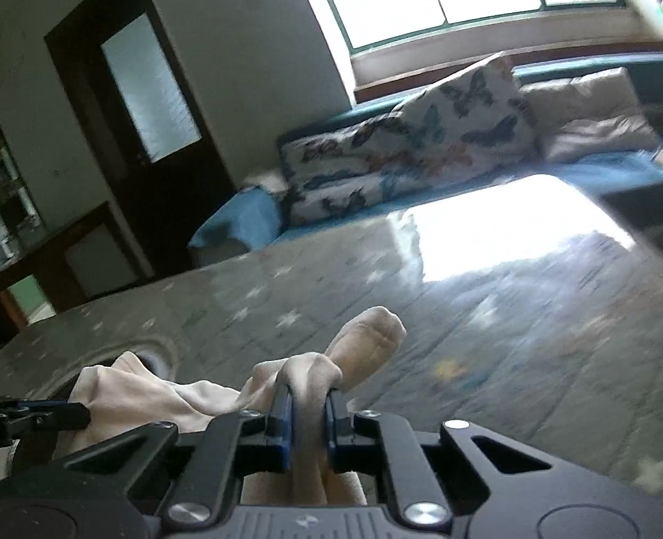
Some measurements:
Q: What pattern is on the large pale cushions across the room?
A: They have a print of butterflies in several colours.
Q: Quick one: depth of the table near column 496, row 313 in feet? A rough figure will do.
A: Around 1 ft.
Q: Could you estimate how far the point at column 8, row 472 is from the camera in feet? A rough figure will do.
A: Around 1 ft.
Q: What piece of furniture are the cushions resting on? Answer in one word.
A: Sofa
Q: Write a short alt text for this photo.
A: A black robot gripper holds a pale cloth over a shiny table in a living room.
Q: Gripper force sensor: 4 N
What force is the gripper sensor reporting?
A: 4 N
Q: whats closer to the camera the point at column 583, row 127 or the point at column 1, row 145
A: That's the point at column 583, row 127.
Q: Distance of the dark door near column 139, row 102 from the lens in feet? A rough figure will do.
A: Looks like 8 ft.
